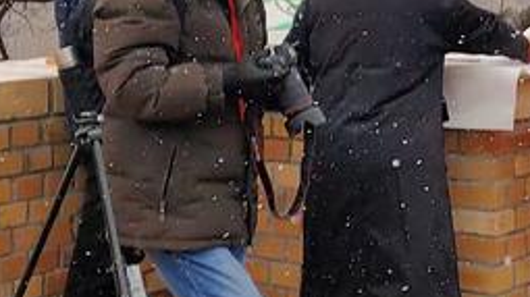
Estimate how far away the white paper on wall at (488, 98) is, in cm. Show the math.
Opposite edges: (443, 93), (517, 93)
True size ~ 22.9 cm
Size in pixels = 517 - 443 = 74 px
Focal length ~ 1350 px
Distance = focal length * true size / size in pixels = 1350 * 22.9 / 74 = 417.8 cm
